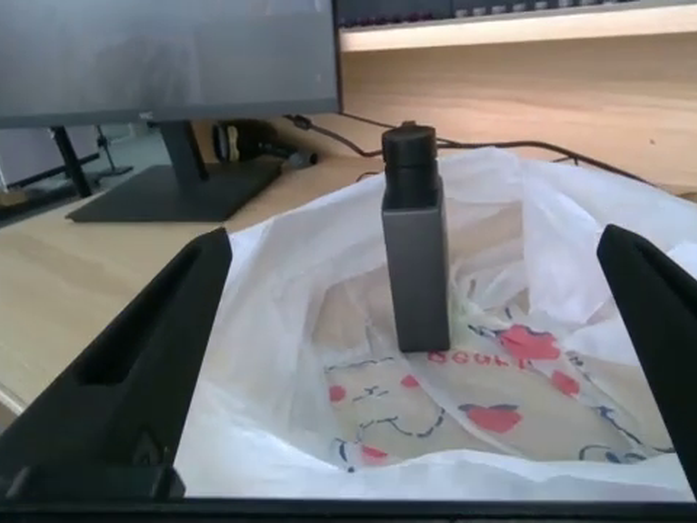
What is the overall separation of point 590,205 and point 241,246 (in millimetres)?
226

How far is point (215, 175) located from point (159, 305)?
0.616 metres

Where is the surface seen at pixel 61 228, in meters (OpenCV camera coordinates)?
(-0.352, -0.040, 0.612)

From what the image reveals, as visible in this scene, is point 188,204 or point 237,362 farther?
point 188,204

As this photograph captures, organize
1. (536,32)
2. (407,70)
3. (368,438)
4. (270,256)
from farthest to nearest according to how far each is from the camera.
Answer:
(407,70) > (536,32) > (270,256) > (368,438)

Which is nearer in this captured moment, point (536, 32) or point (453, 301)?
point (453, 301)

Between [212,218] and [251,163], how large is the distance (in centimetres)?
16.4

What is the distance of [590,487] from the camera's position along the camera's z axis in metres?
0.171

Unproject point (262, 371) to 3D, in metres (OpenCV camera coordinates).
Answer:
(-0.051, 0.066, 0.289)

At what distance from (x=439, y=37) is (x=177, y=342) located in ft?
1.468

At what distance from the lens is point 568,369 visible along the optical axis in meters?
0.275

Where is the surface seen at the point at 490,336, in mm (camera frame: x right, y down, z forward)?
(95, 50, 312)

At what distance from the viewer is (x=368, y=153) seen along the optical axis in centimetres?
66.2

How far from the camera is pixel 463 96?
0.570 metres

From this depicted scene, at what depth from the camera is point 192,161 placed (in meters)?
0.644

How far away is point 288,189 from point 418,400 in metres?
0.411

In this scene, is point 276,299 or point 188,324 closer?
point 188,324

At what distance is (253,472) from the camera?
0.200m

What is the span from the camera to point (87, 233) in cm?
58.7

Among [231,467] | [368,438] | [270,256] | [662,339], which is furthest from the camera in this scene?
[270,256]

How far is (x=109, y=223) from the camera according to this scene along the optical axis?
606mm

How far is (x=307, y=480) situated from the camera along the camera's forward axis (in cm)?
19.3

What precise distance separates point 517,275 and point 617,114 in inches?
10.75
